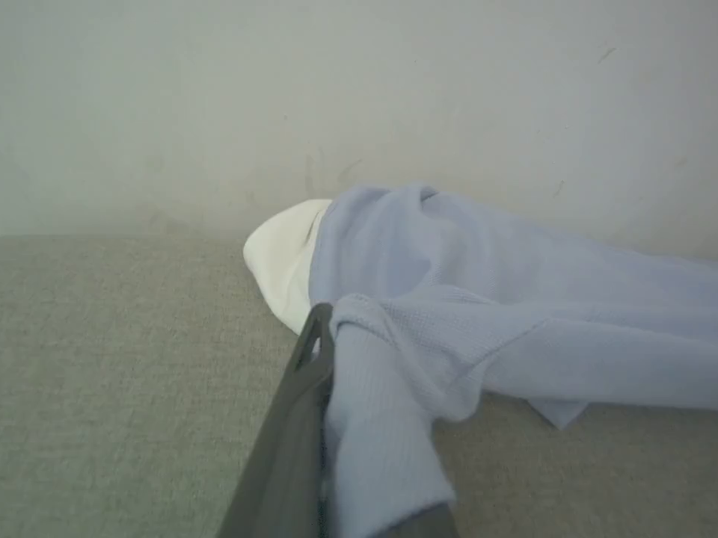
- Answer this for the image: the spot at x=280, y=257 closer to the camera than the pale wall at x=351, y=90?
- yes
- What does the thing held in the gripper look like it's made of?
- Soft knit fabric
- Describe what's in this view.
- A dark gripper is holding part of a light blue cloth item with a white section, which lies on a grey-beige surface in front of a scuffed pale wall.
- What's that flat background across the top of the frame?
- A pale, scuffed wall
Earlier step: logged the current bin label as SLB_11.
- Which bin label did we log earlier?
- The bin label logged earlier was SLB_11.
